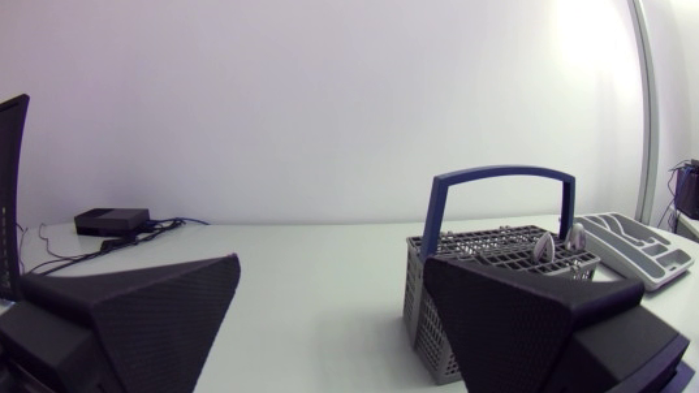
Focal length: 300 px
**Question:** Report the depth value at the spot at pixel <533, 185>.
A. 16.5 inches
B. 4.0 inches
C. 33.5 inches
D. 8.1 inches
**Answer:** C

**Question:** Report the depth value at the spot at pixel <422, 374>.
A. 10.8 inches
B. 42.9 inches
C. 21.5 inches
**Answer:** A

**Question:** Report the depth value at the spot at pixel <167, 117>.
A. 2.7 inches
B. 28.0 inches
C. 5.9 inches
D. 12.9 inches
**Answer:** B

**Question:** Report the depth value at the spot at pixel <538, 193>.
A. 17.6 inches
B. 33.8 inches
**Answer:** B

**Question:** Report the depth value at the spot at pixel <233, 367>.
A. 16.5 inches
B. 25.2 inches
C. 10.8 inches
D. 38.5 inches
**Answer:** C

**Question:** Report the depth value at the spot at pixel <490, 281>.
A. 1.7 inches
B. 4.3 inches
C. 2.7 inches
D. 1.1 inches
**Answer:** C

